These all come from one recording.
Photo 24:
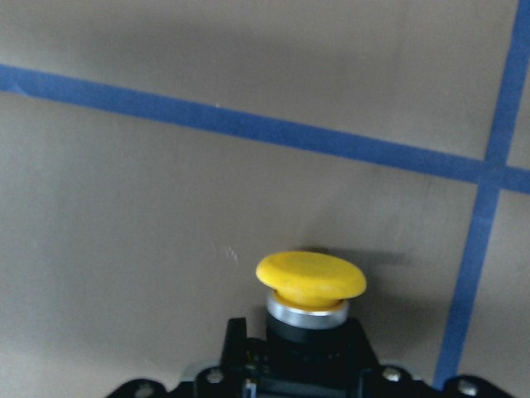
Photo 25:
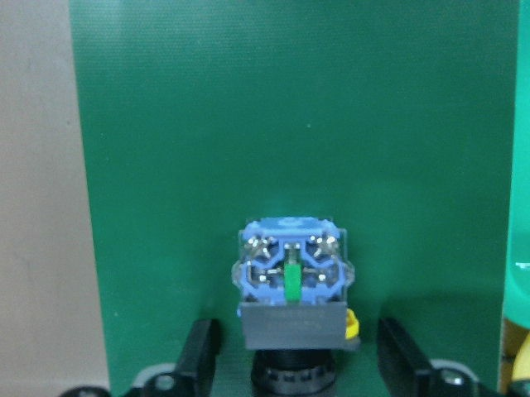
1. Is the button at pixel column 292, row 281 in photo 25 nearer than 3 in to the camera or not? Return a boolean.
False
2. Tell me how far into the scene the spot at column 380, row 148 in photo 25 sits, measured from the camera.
5.2 in.
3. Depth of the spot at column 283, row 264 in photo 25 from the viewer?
4.9 in.
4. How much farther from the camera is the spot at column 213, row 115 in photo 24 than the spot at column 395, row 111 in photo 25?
1.0 in.
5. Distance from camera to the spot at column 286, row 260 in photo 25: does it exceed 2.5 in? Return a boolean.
True
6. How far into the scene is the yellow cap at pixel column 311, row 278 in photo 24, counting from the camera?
5.3 in.
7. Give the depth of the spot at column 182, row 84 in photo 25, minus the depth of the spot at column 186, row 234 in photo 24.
-1.1 in.
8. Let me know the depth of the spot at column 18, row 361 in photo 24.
6.3 in.
